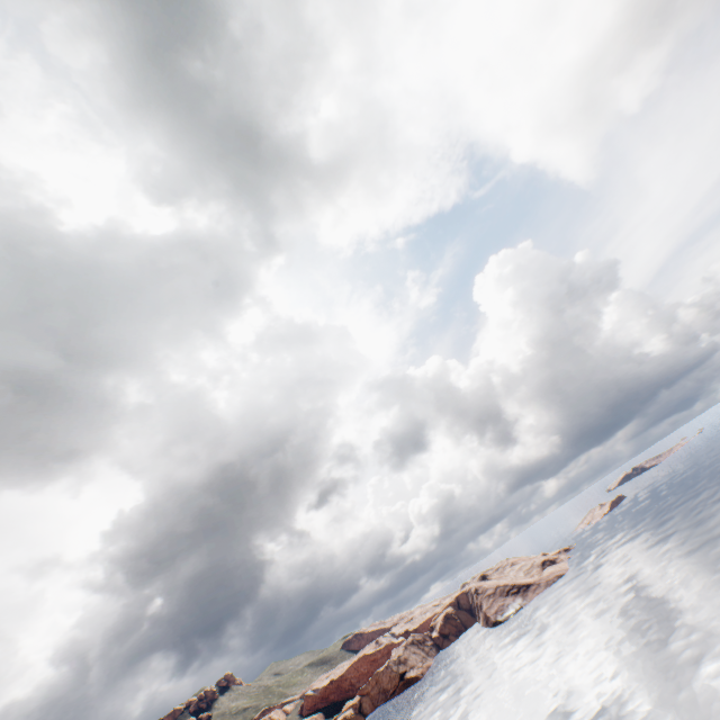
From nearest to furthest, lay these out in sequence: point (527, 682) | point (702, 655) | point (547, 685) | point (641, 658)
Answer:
point (702, 655)
point (641, 658)
point (547, 685)
point (527, 682)

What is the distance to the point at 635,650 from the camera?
157ft

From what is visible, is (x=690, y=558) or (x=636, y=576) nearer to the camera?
(x=690, y=558)

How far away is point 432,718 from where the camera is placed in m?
71.2

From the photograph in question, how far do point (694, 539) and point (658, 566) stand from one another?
30.3ft

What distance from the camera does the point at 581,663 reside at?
177ft

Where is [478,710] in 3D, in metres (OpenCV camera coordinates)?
(20.19, 59.62, 61.25)

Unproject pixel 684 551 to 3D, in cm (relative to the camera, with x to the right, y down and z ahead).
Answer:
(6102, 3606, 6769)

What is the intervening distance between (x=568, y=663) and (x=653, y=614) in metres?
14.8

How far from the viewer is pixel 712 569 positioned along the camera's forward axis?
54.6 metres

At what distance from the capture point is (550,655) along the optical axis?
208 feet

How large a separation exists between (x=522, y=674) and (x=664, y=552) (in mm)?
38700

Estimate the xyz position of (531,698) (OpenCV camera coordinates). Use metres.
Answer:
(25.65, 50.53, 53.81)

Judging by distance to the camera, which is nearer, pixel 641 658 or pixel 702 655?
pixel 702 655

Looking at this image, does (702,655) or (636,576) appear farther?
(636,576)

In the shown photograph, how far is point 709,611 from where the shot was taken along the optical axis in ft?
149

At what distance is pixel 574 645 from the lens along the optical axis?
60969 millimetres

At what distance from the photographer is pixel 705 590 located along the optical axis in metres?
50.5

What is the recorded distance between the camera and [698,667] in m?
37.6

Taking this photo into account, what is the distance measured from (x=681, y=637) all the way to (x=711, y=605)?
6.57 meters

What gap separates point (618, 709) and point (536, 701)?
56.0ft

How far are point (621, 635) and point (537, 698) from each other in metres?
15.7

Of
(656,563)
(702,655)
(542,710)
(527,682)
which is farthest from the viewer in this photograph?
(656,563)
